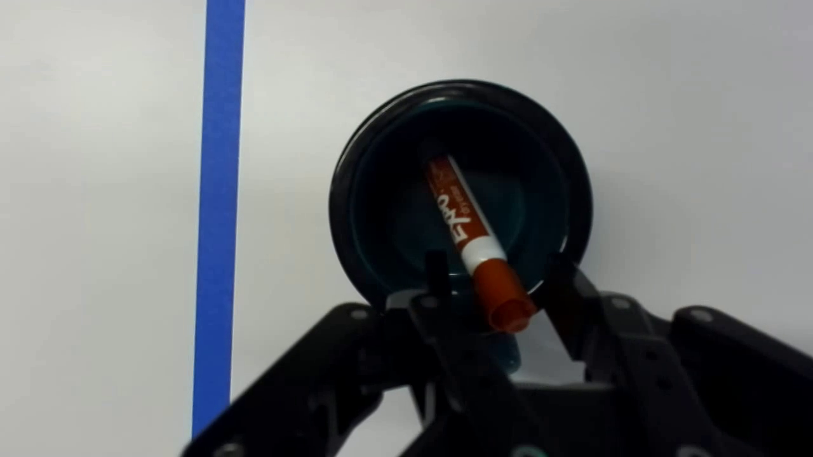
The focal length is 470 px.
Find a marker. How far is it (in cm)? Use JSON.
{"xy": [509, 306], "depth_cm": 16.6}
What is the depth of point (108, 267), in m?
0.287
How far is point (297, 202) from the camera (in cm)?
27.6
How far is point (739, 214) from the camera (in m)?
0.258
